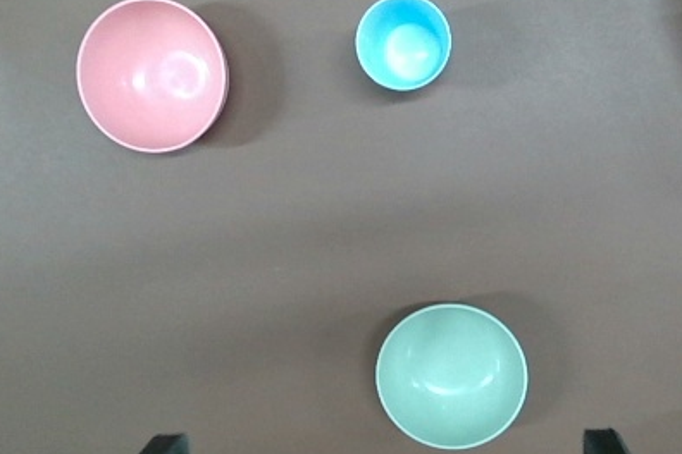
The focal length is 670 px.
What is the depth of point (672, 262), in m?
0.609
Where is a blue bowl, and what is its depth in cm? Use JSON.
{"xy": [403, 38], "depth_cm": 59.3}
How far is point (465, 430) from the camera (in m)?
0.618
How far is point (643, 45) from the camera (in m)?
0.587
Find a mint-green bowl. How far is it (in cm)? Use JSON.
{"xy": [450, 367], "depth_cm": 63.5}
